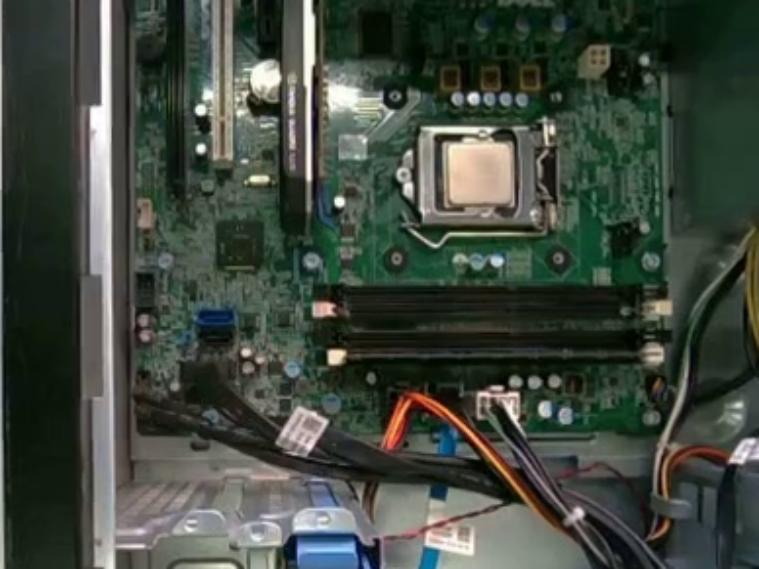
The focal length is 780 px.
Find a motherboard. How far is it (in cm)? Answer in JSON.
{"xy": [401, 122], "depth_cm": 35.4}
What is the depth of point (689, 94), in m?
0.349
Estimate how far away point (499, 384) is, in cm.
34.9
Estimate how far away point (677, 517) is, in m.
0.326
